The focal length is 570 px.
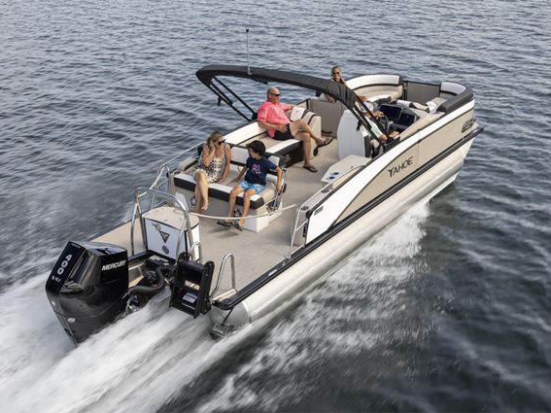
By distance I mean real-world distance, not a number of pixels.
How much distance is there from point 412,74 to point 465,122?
8.05 m

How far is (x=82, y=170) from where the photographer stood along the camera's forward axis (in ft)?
42.4

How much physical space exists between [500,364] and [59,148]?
11.4 metres

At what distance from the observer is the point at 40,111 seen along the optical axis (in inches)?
660

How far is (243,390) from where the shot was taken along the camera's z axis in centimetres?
669

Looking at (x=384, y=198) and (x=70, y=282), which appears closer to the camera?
(x=70, y=282)

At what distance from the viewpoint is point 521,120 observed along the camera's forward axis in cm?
1446

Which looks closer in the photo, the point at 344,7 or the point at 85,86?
the point at 85,86

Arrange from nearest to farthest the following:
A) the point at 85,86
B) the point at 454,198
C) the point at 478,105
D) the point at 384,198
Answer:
1. the point at 384,198
2. the point at 454,198
3. the point at 478,105
4. the point at 85,86

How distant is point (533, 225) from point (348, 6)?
66.6ft

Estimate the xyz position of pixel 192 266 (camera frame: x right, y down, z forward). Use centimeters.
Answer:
(-94, 69, 651)

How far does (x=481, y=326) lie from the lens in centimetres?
769

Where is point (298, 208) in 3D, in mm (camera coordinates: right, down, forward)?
(315, 26, 7694)

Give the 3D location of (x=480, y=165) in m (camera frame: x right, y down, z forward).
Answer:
(4.48, -0.89, 12.40)

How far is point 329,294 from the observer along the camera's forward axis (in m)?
8.25

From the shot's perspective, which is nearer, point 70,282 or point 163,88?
point 70,282

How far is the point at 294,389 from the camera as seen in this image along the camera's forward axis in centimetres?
664

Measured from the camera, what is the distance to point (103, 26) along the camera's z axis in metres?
25.9

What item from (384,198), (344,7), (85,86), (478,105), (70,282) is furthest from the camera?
(344,7)

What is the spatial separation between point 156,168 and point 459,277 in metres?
7.32

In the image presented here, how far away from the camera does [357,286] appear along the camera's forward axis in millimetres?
8407

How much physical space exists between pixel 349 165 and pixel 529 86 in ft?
34.4

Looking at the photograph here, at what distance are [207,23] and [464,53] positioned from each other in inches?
454
